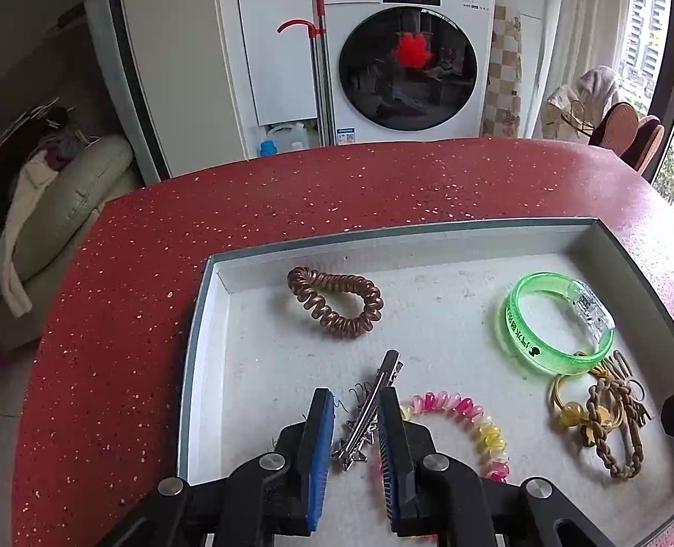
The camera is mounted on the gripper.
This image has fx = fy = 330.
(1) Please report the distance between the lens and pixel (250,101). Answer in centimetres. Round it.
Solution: 106 cm.
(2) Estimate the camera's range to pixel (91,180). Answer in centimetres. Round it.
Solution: Roughly 65 cm from the viewpoint.
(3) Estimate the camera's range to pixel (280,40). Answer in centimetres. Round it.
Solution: Approximately 94 cm.
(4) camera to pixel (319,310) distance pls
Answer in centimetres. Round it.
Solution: About 18 cm.
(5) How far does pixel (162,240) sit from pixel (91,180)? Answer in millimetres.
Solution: Looks like 618 mm.
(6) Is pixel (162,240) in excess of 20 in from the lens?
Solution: No
